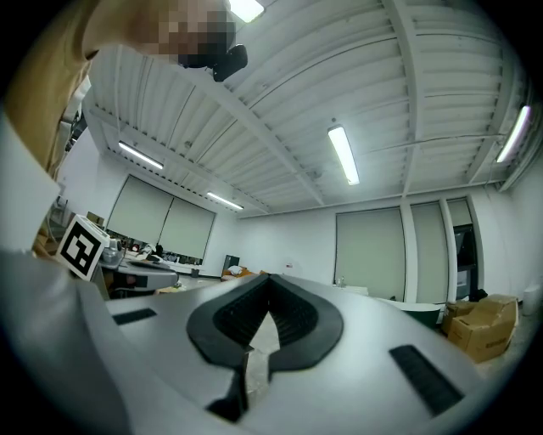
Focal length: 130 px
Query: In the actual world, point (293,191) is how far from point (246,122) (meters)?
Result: 2.00 meters or so.
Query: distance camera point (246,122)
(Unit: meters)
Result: 1.34 meters or so.
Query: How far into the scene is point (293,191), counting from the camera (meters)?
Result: That's 3.06 meters.
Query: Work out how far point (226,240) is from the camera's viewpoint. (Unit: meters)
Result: 4.84 meters.
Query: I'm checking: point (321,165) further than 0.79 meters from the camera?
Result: yes
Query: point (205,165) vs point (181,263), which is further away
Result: I think point (181,263).
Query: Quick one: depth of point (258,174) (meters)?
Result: 2.64 meters, roughly.
